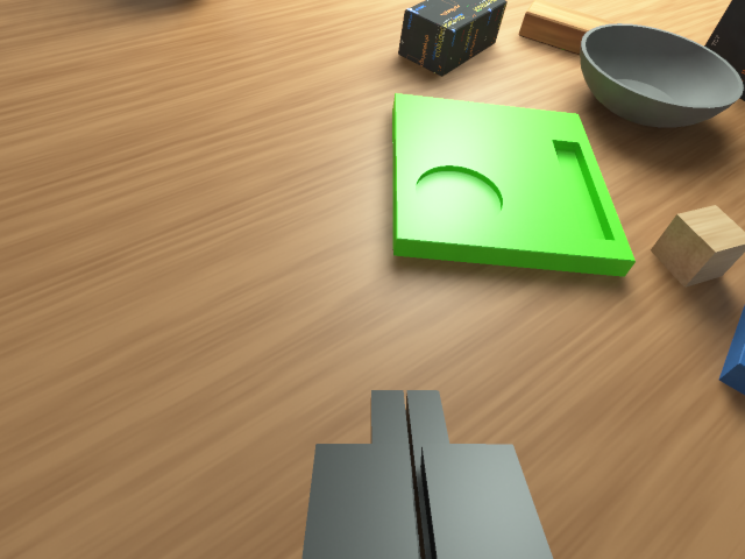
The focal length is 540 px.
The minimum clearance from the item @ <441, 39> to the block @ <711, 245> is 7.7 inches.
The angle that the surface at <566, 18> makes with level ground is 1°.
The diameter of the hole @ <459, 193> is 1.9 inches.
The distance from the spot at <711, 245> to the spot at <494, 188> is 4.5 inches.
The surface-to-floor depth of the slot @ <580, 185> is 0.3 inches.
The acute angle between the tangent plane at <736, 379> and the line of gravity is 0°.
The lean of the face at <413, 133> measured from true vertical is 90°.
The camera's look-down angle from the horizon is 50°.
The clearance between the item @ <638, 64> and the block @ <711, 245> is 3.5 inches.
